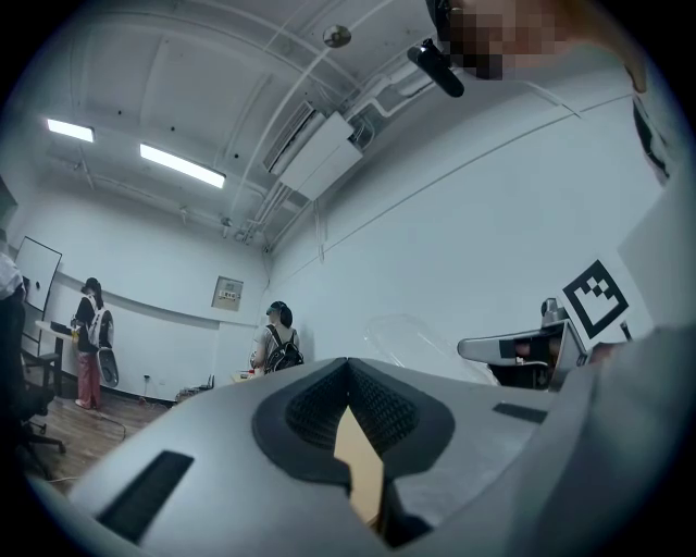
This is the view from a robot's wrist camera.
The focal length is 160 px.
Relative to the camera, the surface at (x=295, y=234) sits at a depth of 272.7 cm.
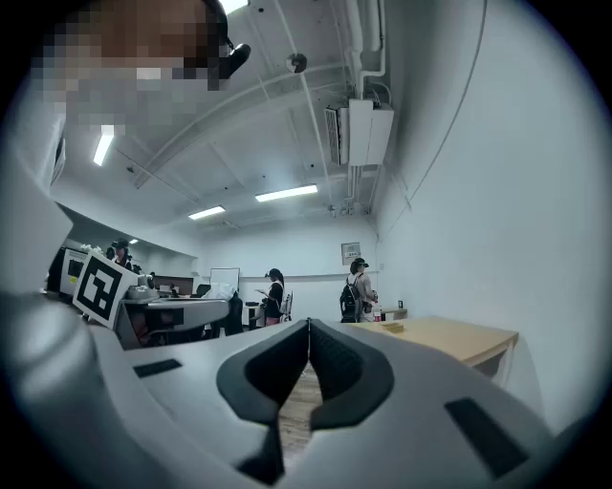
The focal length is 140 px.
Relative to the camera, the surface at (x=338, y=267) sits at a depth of 353.1 cm.
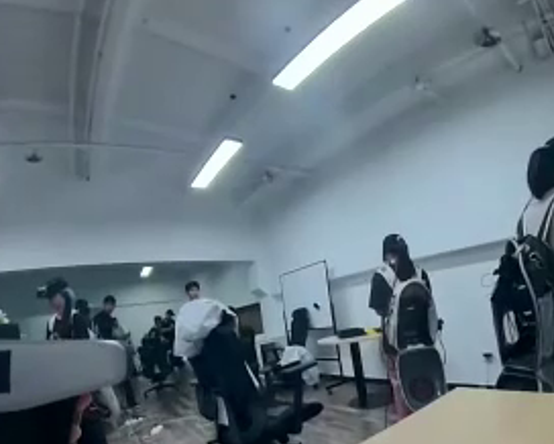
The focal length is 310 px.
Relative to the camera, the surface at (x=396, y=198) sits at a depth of 332.4 cm.
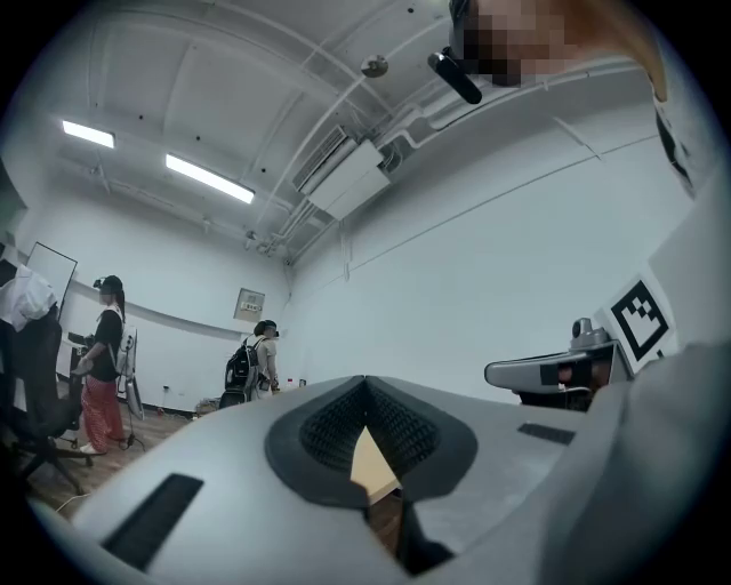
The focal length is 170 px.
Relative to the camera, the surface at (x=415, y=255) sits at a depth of 149.0 cm.
